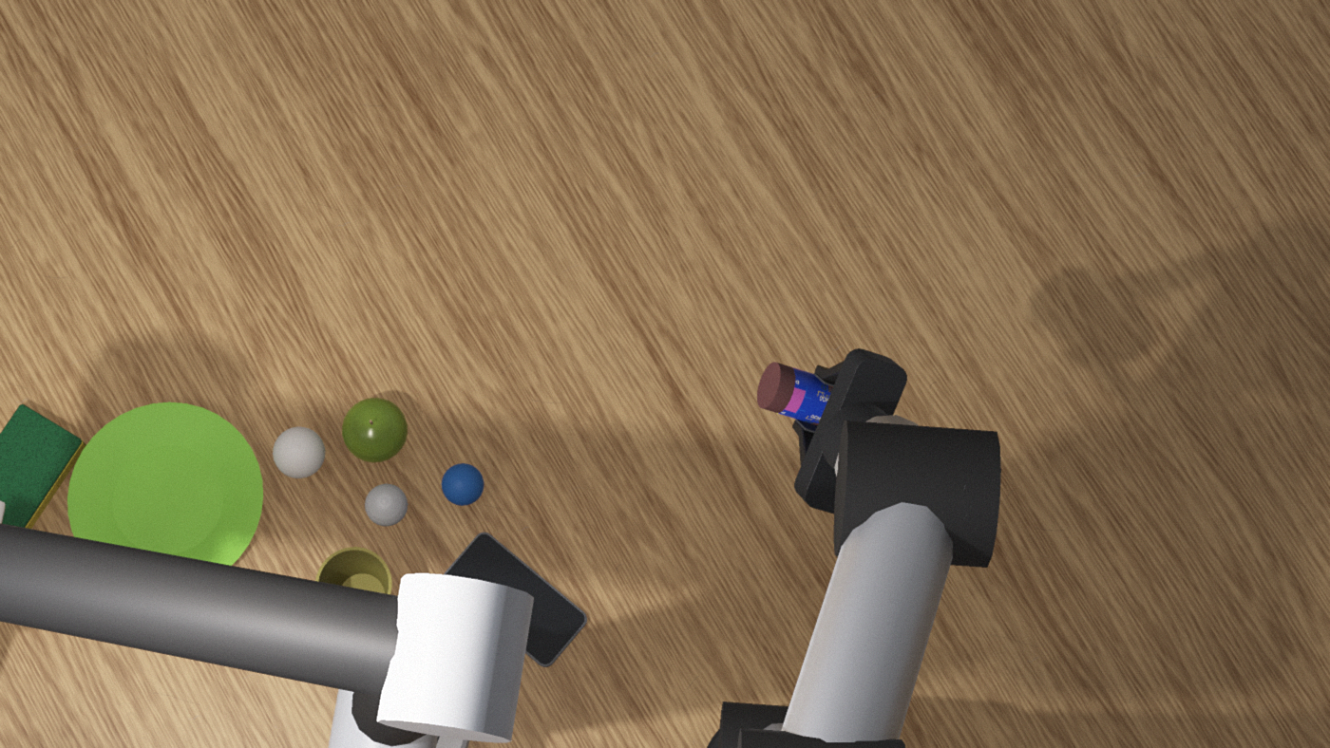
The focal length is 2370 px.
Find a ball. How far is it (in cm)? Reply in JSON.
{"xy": [298, 452], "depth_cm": 236.6}
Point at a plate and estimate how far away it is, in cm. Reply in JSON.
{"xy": [168, 484], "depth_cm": 240.5}
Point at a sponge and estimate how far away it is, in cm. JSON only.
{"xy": [33, 464], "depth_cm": 238.4}
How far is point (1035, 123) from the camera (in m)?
2.517
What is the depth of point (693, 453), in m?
2.425
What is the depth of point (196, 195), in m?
2.483
